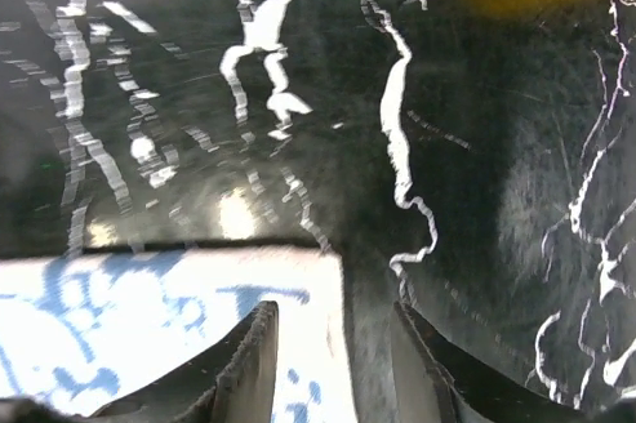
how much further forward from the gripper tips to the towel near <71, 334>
Depth-wise, along the approach, the towel near <71, 334> lies in front of the fingers by 2.2 cm.

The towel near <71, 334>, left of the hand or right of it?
With the gripper as reference, the towel near <71, 334> sits to the left.

